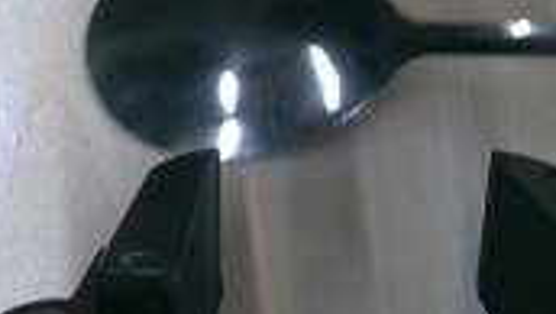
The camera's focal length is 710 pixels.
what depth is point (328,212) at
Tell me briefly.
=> I'd say 0.128 metres.
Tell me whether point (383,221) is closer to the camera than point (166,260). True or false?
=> false
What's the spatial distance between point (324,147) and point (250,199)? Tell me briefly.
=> I get 0.016 metres.
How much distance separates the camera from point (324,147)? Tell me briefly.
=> Looks like 0.128 metres.
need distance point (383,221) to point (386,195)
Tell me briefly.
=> They're about 0.005 metres apart.
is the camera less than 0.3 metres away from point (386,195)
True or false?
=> true
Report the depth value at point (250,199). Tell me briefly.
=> I'd estimate 0.126 metres.
